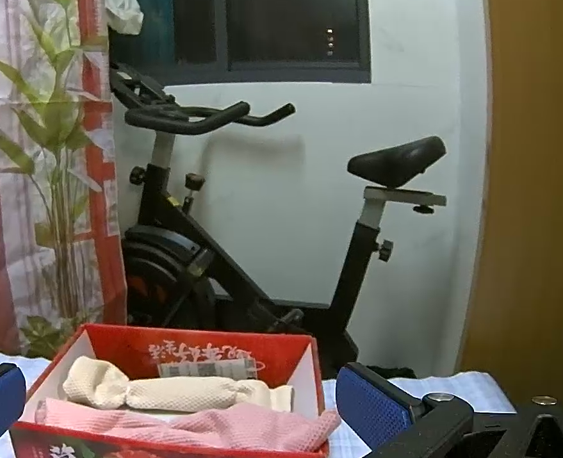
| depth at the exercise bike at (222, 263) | 129 cm |
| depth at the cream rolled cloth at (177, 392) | 50 cm |
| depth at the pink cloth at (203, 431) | 43 cm |
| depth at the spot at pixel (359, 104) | 138 cm |
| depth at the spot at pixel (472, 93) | 114 cm |
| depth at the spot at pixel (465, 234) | 122 cm |
